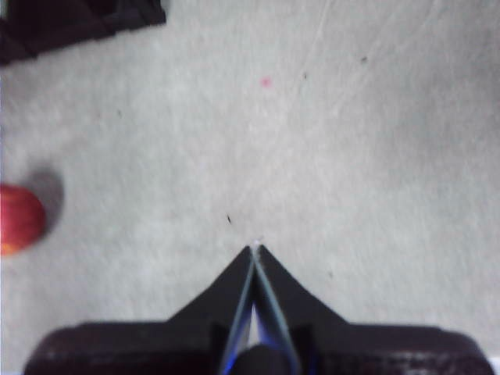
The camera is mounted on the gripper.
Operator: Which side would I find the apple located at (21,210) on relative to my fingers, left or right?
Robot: From what I can see, left.
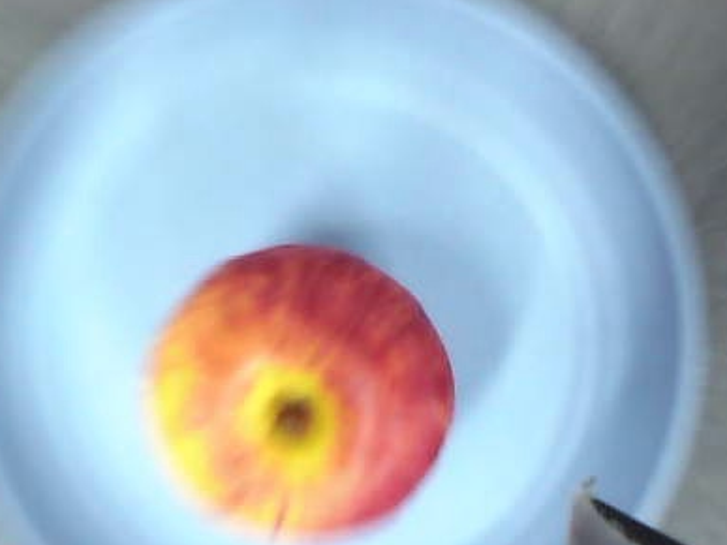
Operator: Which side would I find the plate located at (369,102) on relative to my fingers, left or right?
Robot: From what I can see, right.
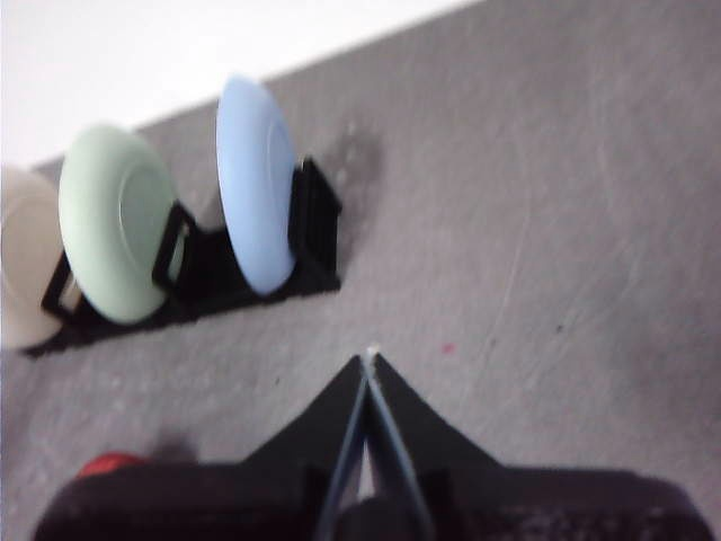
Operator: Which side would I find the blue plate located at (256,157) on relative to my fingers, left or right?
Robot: From what I can see, left.
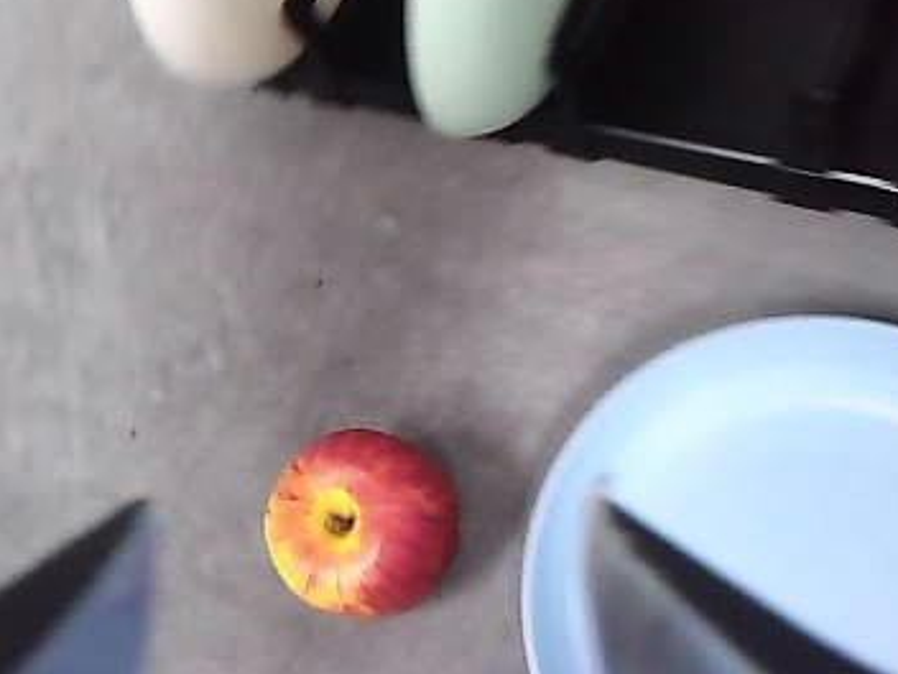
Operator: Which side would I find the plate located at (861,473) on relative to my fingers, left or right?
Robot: From what I can see, right.
